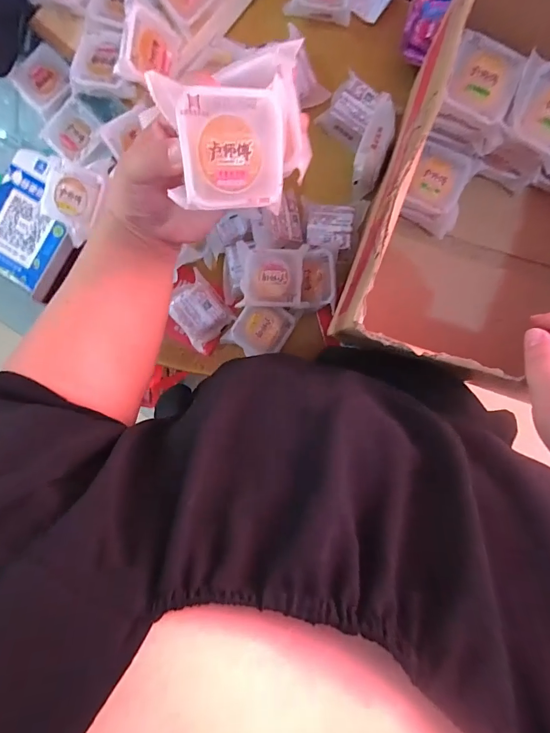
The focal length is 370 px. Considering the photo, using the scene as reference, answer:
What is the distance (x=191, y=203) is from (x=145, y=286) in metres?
0.116

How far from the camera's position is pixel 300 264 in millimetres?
454

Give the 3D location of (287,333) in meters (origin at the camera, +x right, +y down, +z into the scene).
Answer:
(0.017, -0.042, 0.485)

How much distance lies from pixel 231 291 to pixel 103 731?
1.424ft

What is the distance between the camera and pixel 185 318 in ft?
1.584

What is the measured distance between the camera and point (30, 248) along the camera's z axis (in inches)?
20.70

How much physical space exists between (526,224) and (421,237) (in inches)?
5.65

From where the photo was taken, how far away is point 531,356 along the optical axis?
0.276m

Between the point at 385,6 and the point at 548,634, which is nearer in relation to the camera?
the point at 548,634

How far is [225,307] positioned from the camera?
0.497 meters

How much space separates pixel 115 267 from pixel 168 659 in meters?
0.290

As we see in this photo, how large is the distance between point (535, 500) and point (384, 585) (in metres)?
0.106

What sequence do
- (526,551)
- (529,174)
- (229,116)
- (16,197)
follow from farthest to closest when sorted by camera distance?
(16,197) > (529,174) > (229,116) > (526,551)

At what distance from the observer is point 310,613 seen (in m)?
0.134

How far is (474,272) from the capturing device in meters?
0.477

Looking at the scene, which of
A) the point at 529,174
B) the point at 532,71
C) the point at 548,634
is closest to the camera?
the point at 548,634

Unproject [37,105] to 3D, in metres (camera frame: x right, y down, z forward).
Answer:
(-0.312, -0.343, 0.491)

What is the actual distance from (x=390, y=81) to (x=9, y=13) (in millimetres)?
486

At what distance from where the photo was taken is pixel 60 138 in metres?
0.496

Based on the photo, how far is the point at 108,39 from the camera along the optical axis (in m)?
0.456

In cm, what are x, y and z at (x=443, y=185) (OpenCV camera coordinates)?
(19.2, -20.7, 42.7)

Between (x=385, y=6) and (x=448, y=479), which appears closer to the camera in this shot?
(x=448, y=479)

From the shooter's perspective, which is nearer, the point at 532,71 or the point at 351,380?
the point at 351,380
